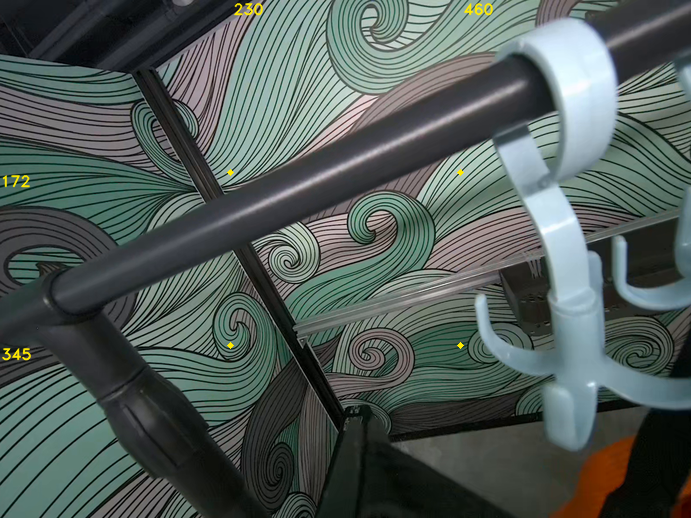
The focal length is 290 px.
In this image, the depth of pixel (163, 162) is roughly 21.3 inches.
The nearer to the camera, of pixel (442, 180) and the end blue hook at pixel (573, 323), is the end blue hook at pixel (573, 323).
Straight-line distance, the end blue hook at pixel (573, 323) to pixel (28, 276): 19.1 inches.
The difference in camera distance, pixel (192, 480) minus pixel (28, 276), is -7.2 inches.
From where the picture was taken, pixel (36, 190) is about 14.4 inches away.
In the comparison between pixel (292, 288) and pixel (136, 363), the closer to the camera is pixel (136, 363).
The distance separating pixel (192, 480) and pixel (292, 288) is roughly 21.5 inches.
